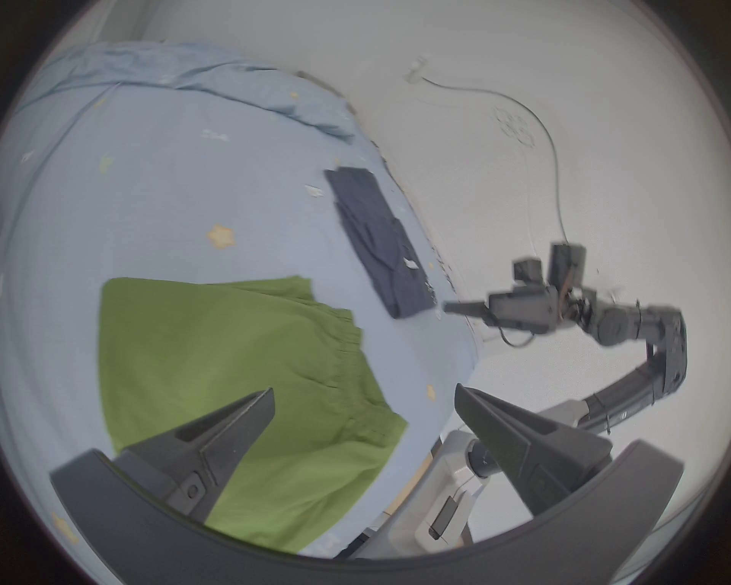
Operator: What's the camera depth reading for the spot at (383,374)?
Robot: 0.306 metres
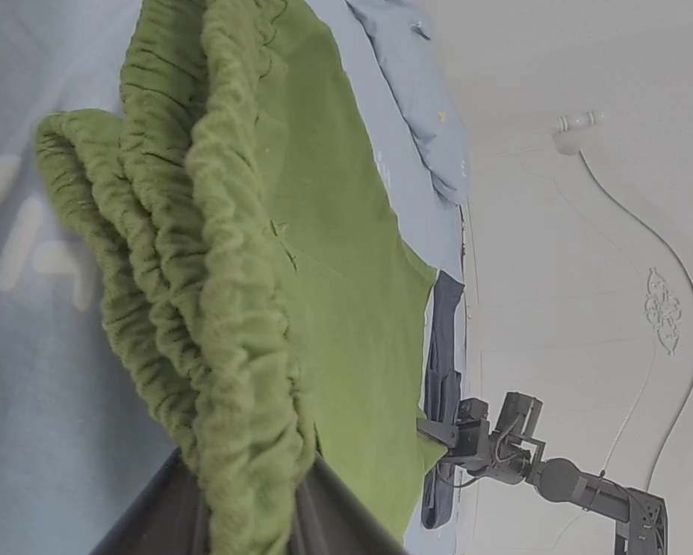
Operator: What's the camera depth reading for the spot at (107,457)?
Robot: 0.104 metres
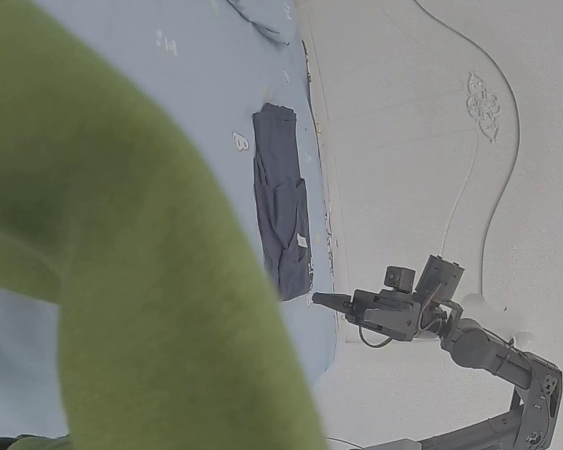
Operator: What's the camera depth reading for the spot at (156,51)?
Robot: 0.386 metres
